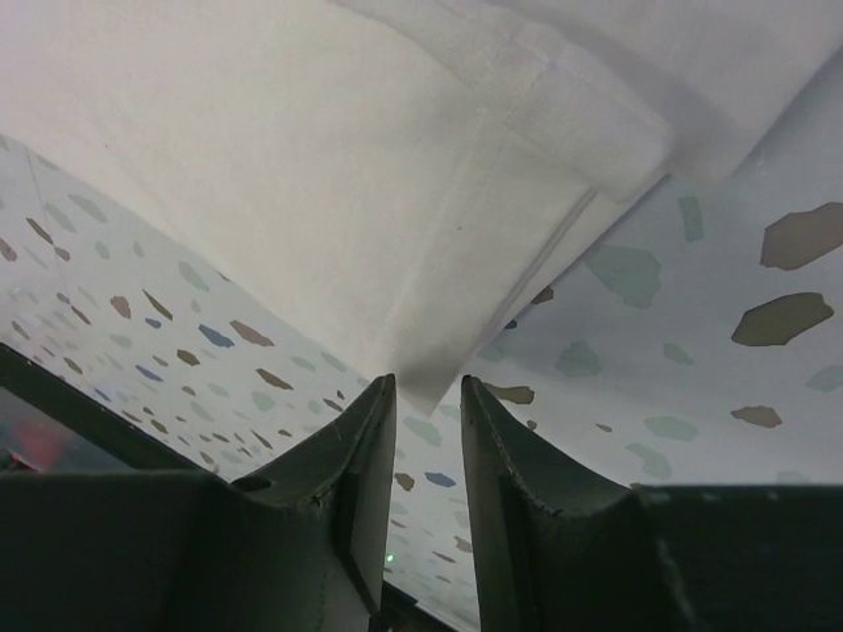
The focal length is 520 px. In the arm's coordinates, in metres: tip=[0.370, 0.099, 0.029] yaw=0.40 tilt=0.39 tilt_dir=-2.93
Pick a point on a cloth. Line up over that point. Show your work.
Cloth: at (393, 184)
Spot straight below the gripper: (436, 368)
Error right in the image ≈ -0.016 m
Error up in the image ≈ 0.051 m
Image right, in the arm's axes = (cos(yaw), sin(yaw)) = (cos(0.40), sin(0.40)) = (0.921, 0.389)
Image up, in the arm's axes = (-sin(yaw), cos(yaw)) = (-0.389, 0.921)
Move = error right * image right + error up * image up = -0.016 * (0.921, 0.389) + 0.051 * (-0.389, 0.921) = (-0.035, 0.041) m
Goal = tip + move = (0.370, 0.099) + (-0.035, 0.041) = (0.335, 0.140) m
Length of the move = sqrt((-0.035)^2 + 0.041^2) = 0.054 m
Lined up before moving (within 0.02 m)? 0.054 >= 0.02, so no
